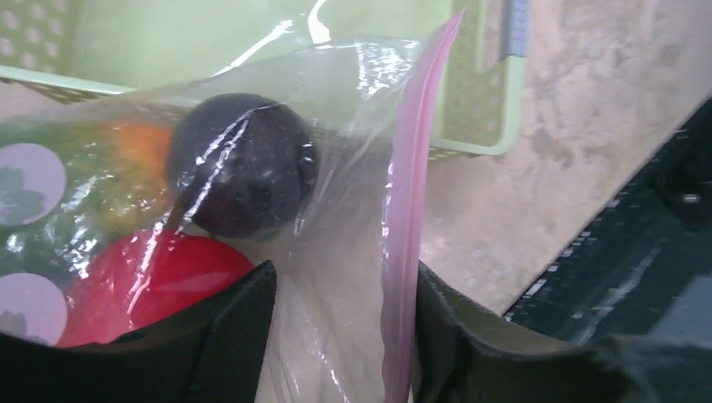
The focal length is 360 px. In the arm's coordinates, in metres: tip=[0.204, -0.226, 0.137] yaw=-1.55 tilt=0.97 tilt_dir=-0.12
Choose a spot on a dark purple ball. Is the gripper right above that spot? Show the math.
Dark purple ball: pixel (243, 164)
Going straight down, the gripper lands at: (314, 255)
Offset right in the image ≈ -0.039 m
Offset up in the image ≈ 0.038 m
Image right, in the arm's axes = (cos(yaw), sin(yaw)) = (cos(-1.55), sin(-1.55)) = (0.021, -1.000)
Image up, in the arm's axes = (-sin(yaw), cos(yaw)) = (1.000, 0.021)
Move = offset right · image right + offset up · image up = -0.039 · (0.021, -1.000) + 0.038 · (1.000, 0.021) = (0.037, 0.040) m
Goal = tip + move = (0.204, -0.226) + (0.037, 0.040) = (0.241, -0.186) m
Length of the move = √(0.037² + 0.040²) = 0.054 m
Lined up (within 0.02 m)? 0.054 ≥ 0.02, so no
